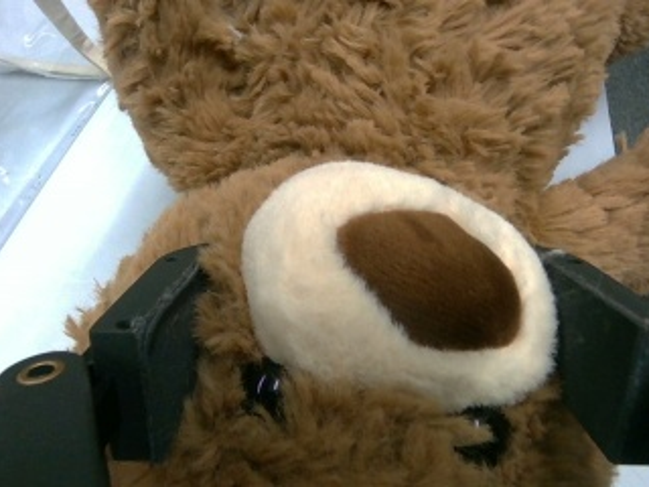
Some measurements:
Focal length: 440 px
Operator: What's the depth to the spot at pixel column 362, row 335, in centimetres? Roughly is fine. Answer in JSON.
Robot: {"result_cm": 8}
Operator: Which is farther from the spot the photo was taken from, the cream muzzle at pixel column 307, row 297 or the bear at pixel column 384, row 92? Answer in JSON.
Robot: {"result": "bear"}
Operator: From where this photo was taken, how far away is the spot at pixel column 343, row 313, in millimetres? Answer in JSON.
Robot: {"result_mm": 77}
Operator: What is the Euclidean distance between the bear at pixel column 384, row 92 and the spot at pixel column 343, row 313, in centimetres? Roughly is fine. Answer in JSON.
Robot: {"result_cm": 8}
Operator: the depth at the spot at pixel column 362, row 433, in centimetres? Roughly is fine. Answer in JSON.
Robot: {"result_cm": 8}
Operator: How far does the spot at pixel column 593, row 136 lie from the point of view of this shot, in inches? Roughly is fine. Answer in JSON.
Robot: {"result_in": 9}
